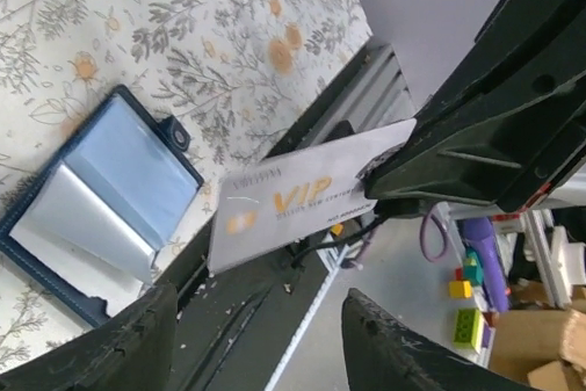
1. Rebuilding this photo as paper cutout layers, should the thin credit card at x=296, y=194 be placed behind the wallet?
no
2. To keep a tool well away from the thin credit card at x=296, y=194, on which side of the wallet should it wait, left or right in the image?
left
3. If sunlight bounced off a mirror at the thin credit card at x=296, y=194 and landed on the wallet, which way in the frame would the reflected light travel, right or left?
left
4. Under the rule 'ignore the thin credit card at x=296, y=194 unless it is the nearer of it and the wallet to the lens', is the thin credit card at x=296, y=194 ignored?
no
